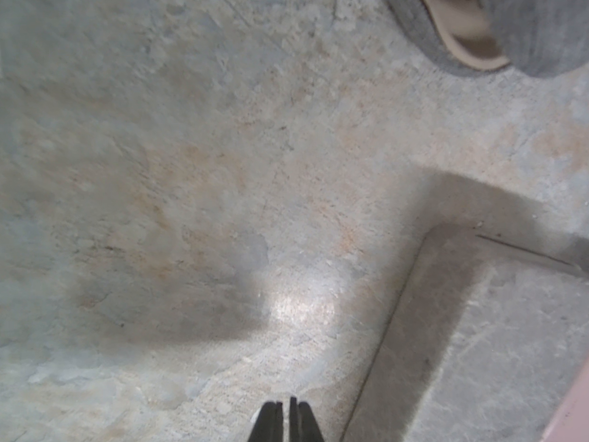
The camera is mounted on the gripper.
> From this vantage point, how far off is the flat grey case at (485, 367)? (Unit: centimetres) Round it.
The depth is 10 centimetres.
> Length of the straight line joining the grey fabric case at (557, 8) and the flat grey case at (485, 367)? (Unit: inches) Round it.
They're about 4 inches apart.
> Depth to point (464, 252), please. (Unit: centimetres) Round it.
Roughly 10 centimetres from the viewpoint.
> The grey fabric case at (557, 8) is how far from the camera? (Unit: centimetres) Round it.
6 centimetres from the camera.
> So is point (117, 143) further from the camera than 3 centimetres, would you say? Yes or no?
Yes.
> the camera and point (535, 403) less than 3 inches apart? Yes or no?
No.
